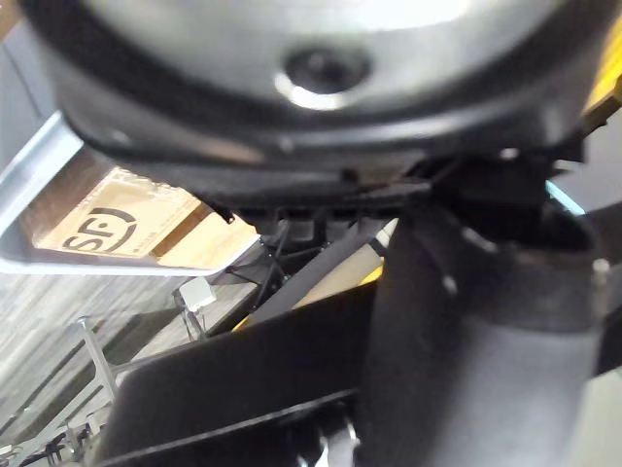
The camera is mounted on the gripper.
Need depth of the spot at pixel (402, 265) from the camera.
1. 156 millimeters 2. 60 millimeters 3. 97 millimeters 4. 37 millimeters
2.
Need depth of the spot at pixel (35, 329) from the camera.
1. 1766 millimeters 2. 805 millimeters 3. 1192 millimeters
3.
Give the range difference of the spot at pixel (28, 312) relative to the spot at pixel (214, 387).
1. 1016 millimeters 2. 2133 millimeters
1.
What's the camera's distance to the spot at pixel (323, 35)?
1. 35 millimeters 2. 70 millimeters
1.
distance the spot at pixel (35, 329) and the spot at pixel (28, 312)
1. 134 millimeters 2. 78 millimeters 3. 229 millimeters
1.
